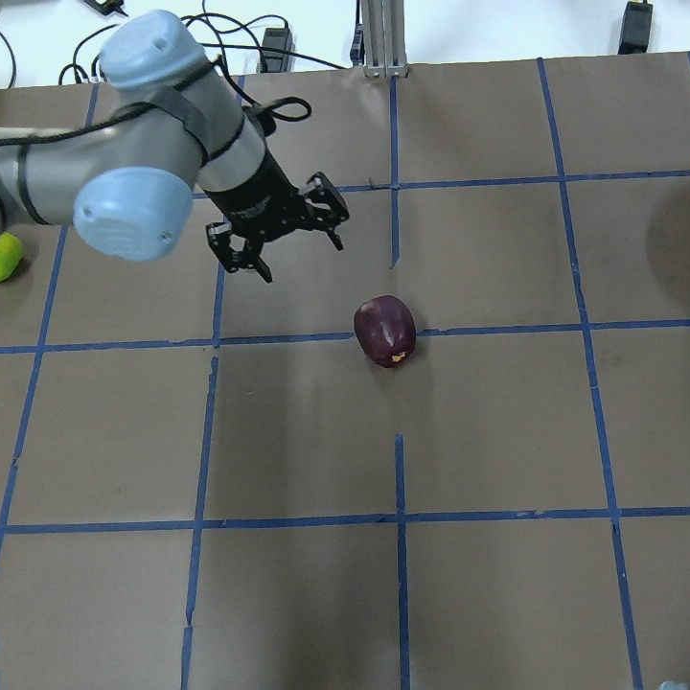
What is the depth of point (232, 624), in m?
0.748
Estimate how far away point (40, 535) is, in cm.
80.1
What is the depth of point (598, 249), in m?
0.917
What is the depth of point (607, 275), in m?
0.905
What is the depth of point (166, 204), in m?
0.487
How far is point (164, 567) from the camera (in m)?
0.776
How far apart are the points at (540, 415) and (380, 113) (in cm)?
53.2
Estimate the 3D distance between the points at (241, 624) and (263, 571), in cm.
5.9
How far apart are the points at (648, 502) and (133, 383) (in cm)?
65.4
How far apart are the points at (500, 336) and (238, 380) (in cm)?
34.6
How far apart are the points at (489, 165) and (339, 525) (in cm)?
55.7
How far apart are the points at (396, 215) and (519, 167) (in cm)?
19.9
